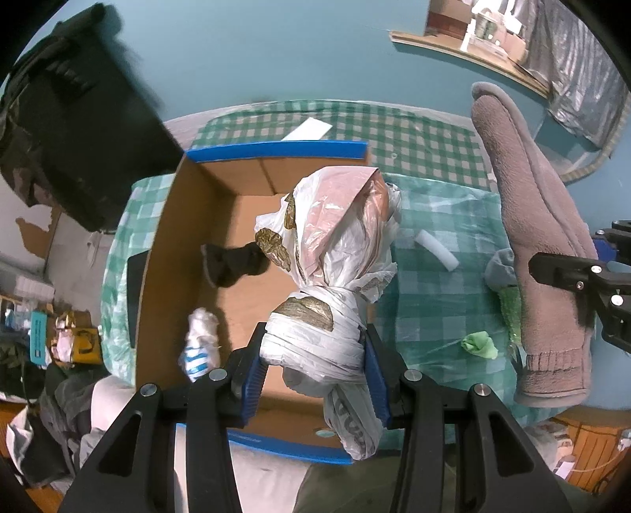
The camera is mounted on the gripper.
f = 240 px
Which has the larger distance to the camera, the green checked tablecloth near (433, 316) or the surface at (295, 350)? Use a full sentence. In terms of distance to the camera, between the green checked tablecloth near (433, 316) and the surface at (295, 350) the larger belongs to the green checked tablecloth near (433, 316).
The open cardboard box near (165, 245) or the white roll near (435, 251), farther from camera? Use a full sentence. Of the two, the open cardboard box near (165, 245) and the white roll near (435, 251), the farther is the white roll.
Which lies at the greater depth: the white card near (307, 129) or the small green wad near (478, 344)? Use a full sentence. For the white card near (307, 129) versus the small green wad near (478, 344), the deeper object is the white card.
